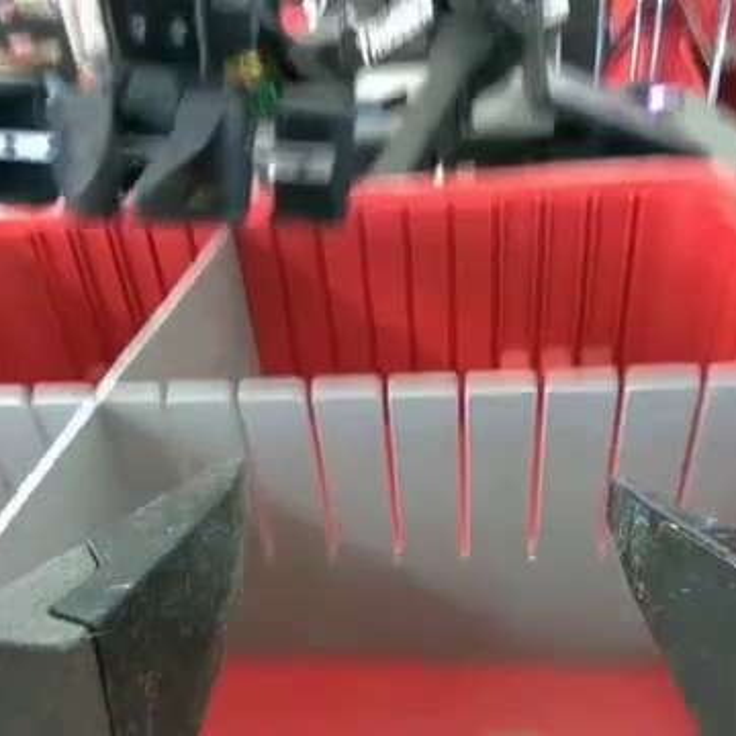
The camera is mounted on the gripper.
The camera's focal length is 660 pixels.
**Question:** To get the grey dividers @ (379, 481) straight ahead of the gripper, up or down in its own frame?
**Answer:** Down.

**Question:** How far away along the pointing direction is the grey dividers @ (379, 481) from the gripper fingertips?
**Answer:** Around 16.7 cm.

